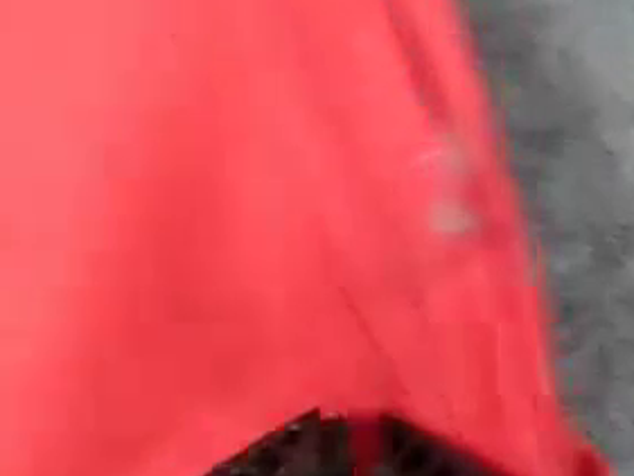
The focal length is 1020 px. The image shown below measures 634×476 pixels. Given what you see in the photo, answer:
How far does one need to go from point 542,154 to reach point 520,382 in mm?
34

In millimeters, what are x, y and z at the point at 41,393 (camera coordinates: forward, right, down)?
(142, -37, 21)

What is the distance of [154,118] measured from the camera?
0.471ft

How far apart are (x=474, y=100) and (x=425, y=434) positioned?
0.151 ft

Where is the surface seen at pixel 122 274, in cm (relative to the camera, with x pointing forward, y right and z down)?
(14.3, -2.6, 0.5)

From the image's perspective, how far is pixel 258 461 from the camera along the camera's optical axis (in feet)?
0.397

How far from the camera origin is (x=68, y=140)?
0.473 feet

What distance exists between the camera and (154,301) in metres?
0.143

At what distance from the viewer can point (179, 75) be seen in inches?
5.66

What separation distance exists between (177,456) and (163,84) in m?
0.051

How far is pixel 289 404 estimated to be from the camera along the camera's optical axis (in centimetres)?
14.0

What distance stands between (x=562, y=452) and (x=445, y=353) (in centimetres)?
2.2

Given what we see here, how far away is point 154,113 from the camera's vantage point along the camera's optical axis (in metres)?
0.144

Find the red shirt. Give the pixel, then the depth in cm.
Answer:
(48,120), 14.5 cm

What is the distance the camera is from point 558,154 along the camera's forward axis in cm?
14.7
